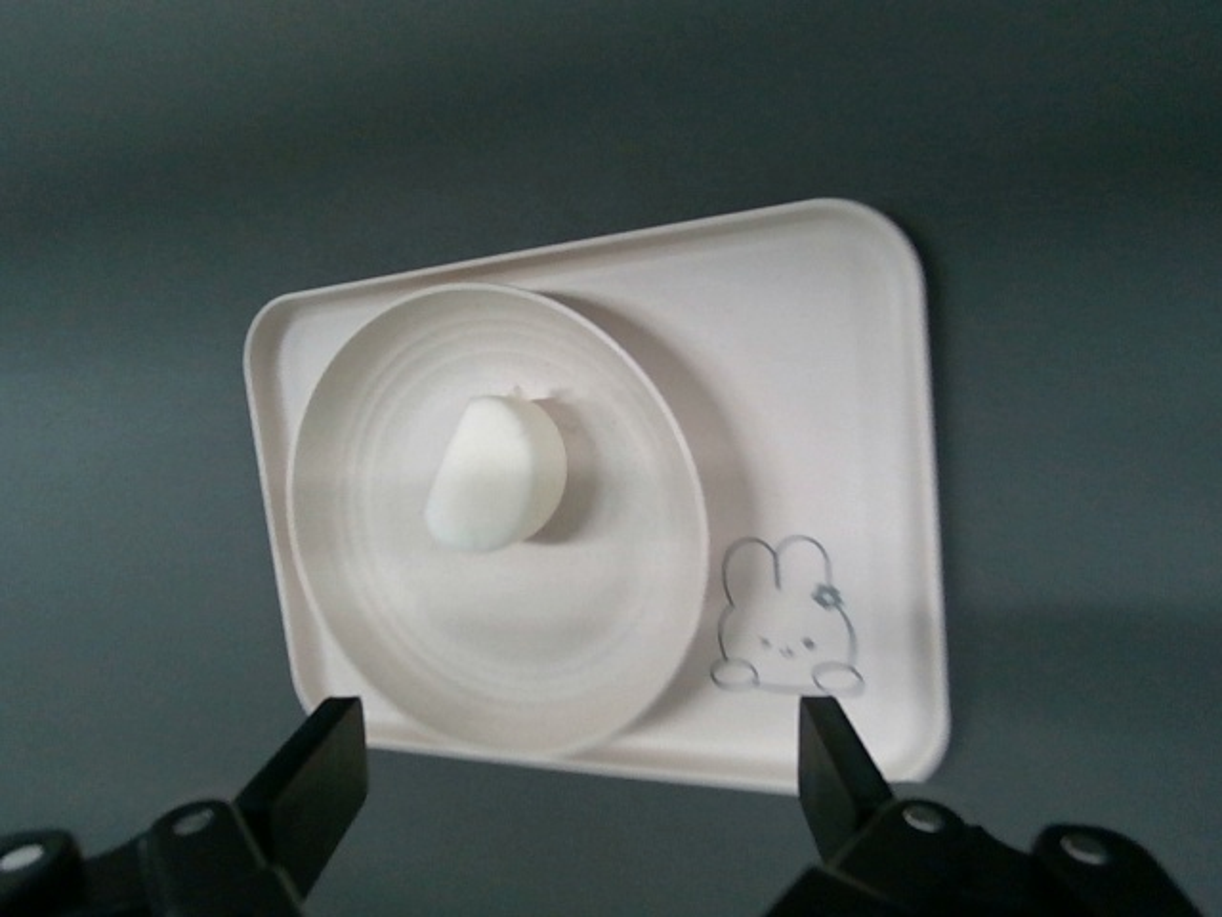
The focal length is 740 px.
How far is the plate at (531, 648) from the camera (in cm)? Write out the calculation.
Real size ≈ 20.0 cm
Opposite edges: (336, 355), (666, 684)
Size in pixels = √((666 - 336)² + (684 - 355)²) = 466 px
Distance from the camera = focal length × real size / size in pixels = 740 × 20.0 / 466 = 31.8 cm
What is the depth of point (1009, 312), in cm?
24.7
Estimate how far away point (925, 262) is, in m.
0.25
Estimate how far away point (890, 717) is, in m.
0.28
